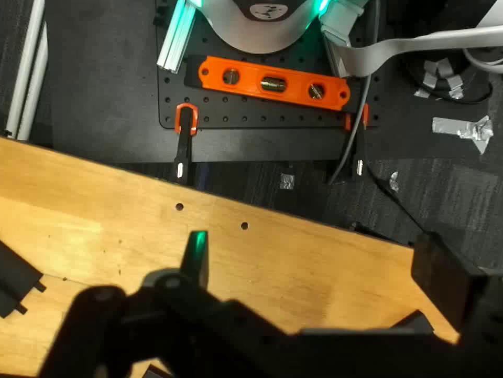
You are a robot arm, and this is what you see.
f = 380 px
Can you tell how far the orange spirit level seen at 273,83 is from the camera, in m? about 0.500 meters
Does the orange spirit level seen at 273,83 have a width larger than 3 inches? no
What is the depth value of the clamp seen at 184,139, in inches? about 19.7 inches
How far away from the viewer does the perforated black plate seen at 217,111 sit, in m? about 0.520 meters
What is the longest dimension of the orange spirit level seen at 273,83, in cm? about 22.9 centimeters
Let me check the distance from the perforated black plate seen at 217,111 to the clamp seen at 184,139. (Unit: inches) about 2.4 inches
